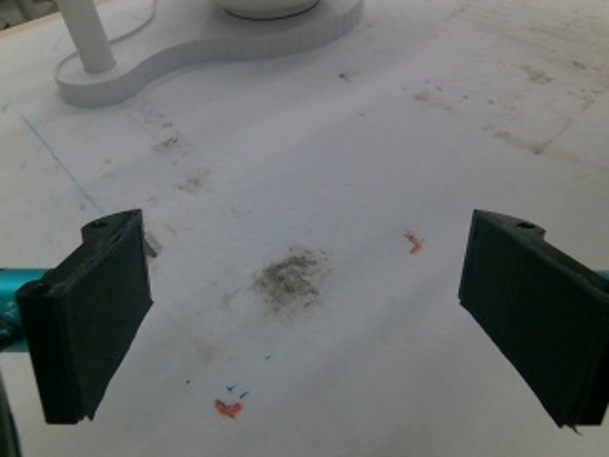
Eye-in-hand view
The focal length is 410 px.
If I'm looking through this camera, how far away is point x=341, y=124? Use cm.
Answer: The camera is separated from point x=341, y=124 by 23.4 centimetres.
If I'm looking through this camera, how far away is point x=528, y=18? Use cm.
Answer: The camera is separated from point x=528, y=18 by 32.0 centimetres.
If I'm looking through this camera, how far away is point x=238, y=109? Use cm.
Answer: The camera is separated from point x=238, y=109 by 24.5 centimetres.
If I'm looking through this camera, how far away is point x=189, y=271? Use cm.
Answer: The camera is separated from point x=189, y=271 by 16.8 centimetres.
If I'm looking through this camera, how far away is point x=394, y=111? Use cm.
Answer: The camera is separated from point x=394, y=111 by 24.2 centimetres.
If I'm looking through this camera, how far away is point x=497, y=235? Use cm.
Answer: The camera is separated from point x=497, y=235 by 9.6 centimetres.
